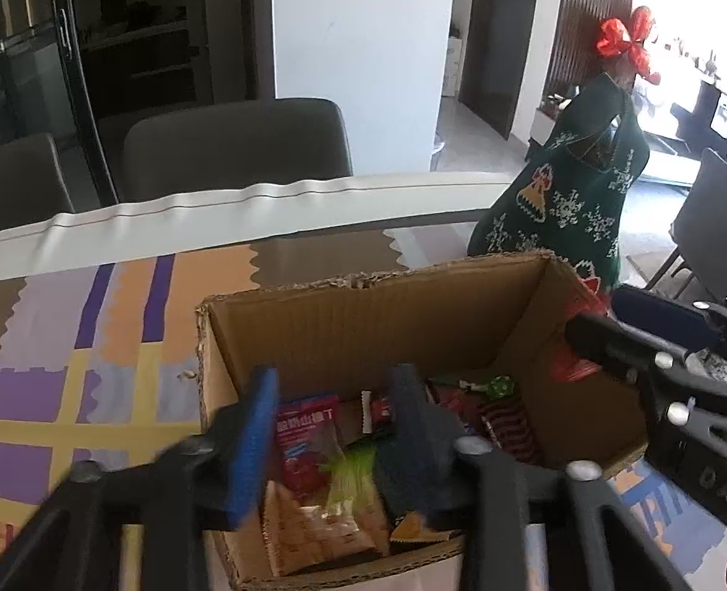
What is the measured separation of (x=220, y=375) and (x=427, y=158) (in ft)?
4.724

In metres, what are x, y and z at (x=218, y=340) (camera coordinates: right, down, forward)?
(-0.083, 0.026, 0.208)

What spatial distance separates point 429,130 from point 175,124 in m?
1.096

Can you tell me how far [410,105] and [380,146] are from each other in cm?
20.2

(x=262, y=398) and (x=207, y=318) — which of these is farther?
(x=207, y=318)

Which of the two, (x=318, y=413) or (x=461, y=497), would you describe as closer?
(x=461, y=497)

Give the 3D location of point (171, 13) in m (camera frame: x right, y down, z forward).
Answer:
(-1.557, -2.350, 2.212)

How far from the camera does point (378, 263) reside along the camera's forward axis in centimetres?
44.8

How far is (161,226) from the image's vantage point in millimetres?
470

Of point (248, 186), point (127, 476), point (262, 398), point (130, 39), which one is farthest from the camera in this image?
point (130, 39)

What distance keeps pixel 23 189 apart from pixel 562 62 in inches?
107.34

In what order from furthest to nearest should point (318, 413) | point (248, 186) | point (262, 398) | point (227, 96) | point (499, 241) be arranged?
point (227, 96) → point (248, 186) → point (499, 241) → point (318, 413) → point (262, 398)

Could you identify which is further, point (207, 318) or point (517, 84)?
point (517, 84)

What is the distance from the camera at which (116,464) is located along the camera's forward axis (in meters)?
0.250

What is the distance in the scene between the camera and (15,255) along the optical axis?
407 millimetres

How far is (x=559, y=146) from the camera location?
0.304 metres

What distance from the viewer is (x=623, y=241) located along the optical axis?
182.3cm

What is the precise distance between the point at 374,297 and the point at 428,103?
51.14 inches

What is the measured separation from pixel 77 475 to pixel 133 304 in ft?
1.210

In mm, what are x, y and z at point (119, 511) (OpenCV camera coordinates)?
(-50, 47, 59)

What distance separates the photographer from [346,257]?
450 millimetres

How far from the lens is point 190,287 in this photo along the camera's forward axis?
1.300ft

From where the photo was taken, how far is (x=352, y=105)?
48.14 inches
